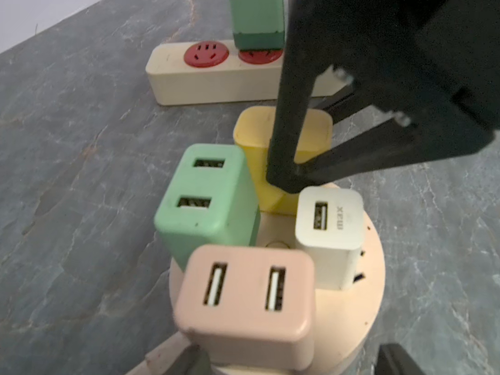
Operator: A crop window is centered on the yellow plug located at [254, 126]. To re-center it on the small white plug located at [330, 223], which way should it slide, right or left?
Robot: right
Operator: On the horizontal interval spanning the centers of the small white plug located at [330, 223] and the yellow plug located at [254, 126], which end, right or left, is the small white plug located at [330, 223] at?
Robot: right
